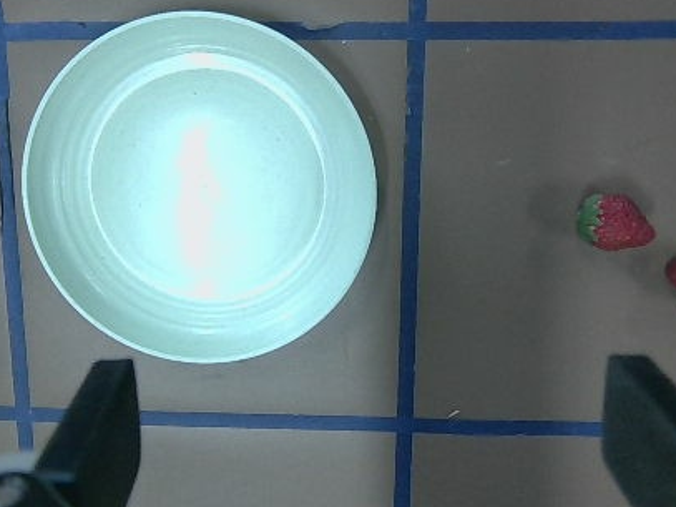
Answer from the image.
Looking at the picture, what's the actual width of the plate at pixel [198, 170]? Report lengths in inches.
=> 7.7 in.
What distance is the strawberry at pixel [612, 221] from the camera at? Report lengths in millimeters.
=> 414 mm.
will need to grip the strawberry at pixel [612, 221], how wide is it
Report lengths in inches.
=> 1.4 in.
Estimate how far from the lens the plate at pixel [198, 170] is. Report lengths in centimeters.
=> 44.1 cm.
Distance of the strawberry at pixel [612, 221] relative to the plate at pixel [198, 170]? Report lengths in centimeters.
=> 22.8 cm.
